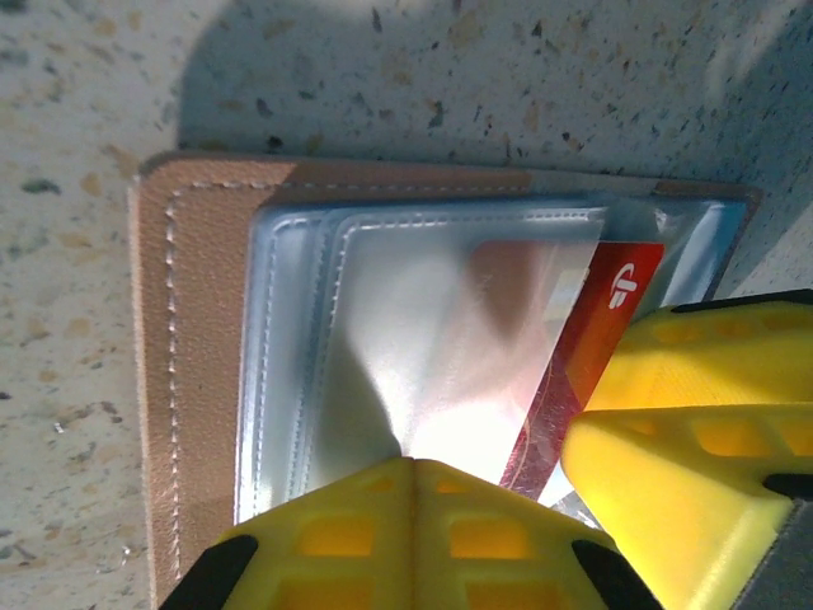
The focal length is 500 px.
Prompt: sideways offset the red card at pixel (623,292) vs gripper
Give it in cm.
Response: right: 4.3 cm

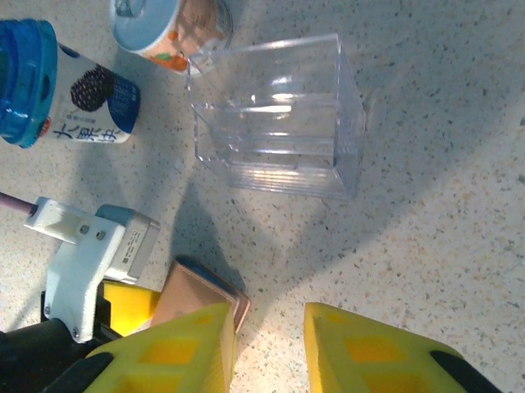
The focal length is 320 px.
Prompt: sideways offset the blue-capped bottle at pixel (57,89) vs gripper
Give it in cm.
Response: left: 16.3 cm

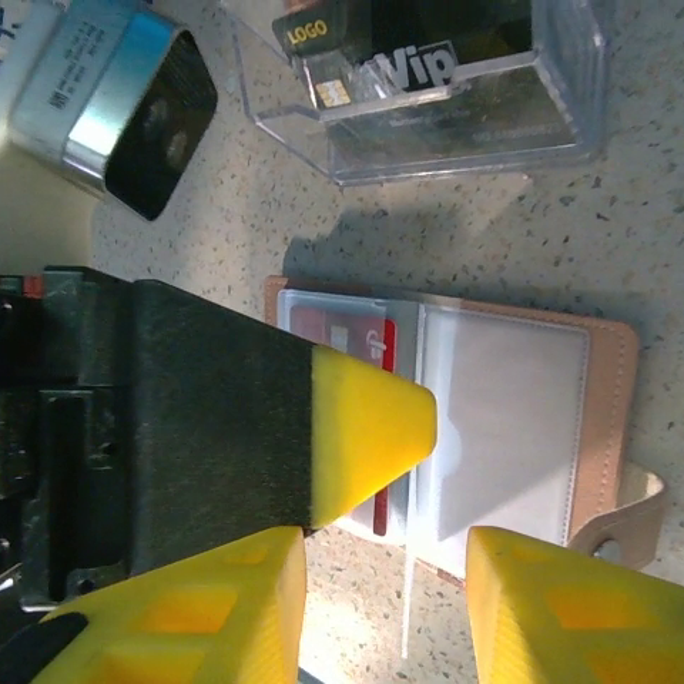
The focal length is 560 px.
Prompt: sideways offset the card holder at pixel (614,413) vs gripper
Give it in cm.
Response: right: 6.6 cm

